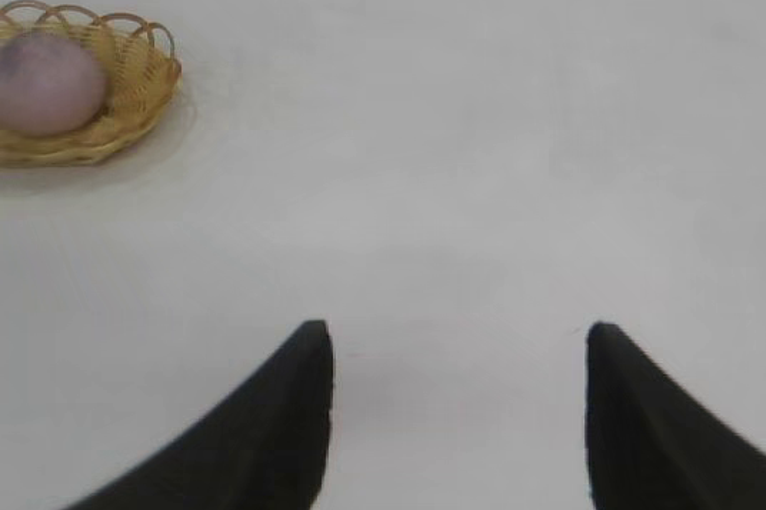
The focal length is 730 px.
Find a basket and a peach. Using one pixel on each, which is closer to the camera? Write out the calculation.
Basket: pixel (145, 80), depth ≈ 47.3 cm
Peach: pixel (47, 80), depth ≈ 42.5 cm
Depths: 42.5 < 47.3
Closer to the camera: peach
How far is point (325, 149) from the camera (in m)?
0.459
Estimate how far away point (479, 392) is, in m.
0.361
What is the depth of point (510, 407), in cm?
35.7
